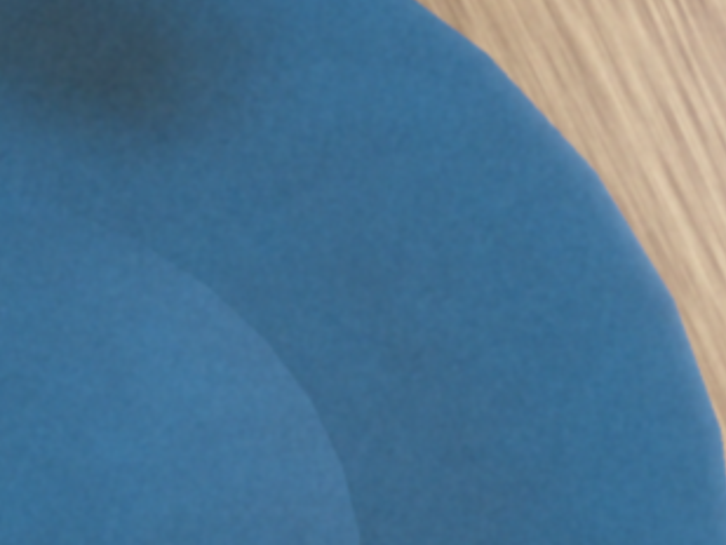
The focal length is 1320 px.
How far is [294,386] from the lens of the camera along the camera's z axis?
19.6 centimetres

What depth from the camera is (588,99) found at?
7.42 inches

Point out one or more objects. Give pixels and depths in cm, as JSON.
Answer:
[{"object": "plate", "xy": [48, 330], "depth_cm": 18.8}]

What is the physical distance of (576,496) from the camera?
0.194m

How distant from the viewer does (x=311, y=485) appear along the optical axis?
203 millimetres

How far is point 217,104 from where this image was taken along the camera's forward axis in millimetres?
169

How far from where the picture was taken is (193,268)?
18.7cm
